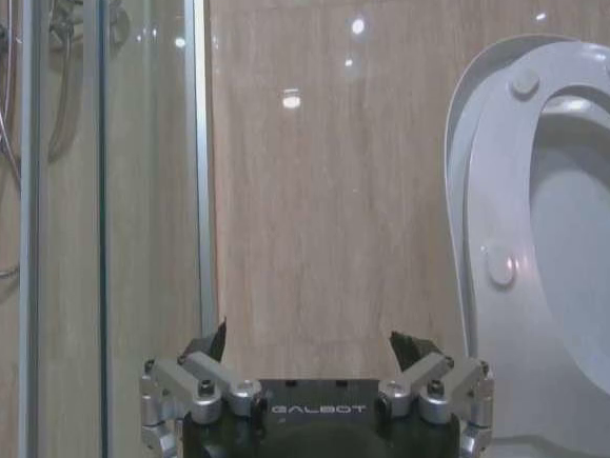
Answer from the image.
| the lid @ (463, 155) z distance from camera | 473 mm |
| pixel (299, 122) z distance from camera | 802 mm |
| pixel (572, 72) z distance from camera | 466 mm |
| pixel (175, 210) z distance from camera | 642 mm |
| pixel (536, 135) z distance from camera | 492 mm |
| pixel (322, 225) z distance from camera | 770 mm |
